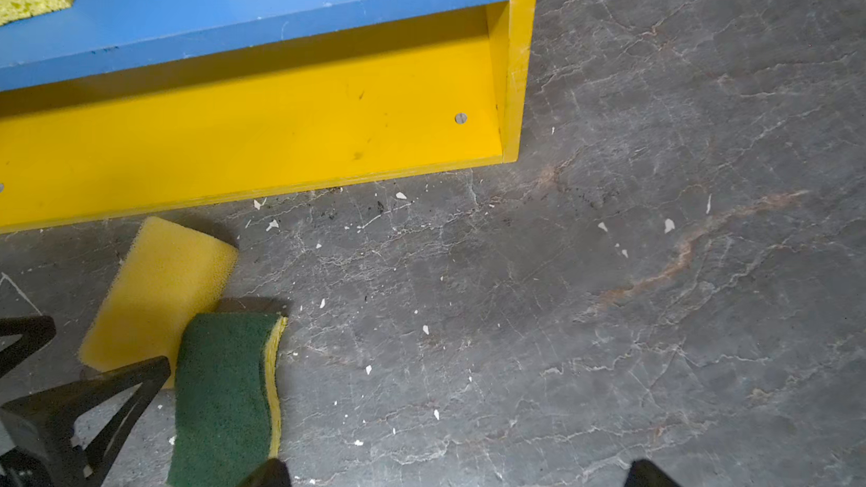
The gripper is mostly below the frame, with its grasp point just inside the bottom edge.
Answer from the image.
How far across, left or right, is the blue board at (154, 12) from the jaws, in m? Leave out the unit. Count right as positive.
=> -0.140
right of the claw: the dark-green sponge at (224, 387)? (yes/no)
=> no
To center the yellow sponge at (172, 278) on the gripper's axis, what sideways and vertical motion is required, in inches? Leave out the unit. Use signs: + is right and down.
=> -8.5, 1.5
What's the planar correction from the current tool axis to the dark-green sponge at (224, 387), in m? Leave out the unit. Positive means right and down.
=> -0.160, 0.089
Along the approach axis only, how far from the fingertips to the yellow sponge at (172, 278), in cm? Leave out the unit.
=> 18.0
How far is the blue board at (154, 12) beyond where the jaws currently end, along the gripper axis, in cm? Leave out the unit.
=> 13.9
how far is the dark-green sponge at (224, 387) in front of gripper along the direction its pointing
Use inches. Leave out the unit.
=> 5.0
